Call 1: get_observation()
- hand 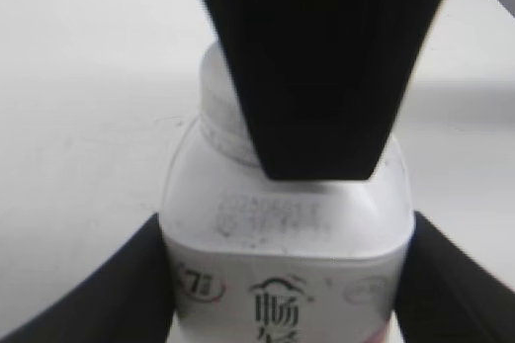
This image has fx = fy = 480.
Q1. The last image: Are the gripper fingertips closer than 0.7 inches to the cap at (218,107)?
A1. No.

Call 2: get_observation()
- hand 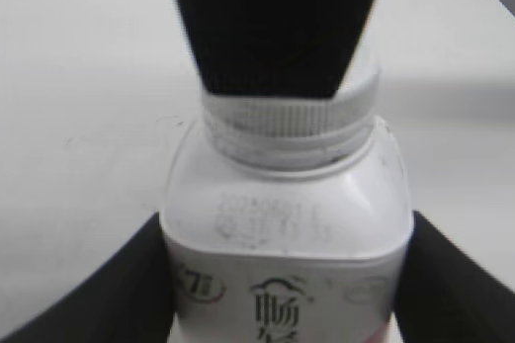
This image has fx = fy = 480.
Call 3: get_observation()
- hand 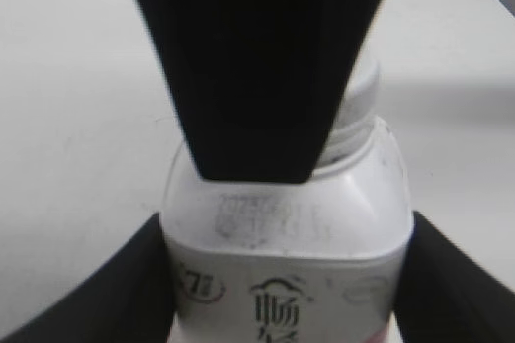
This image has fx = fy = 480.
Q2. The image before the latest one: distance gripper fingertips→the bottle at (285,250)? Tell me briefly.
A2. The bottle at (285,250) sits 1.0 inches from the gripper's fingertips.

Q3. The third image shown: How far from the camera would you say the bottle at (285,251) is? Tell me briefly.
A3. In camera coordinates, the bottle at (285,251) has a depth of 3.8 inches.

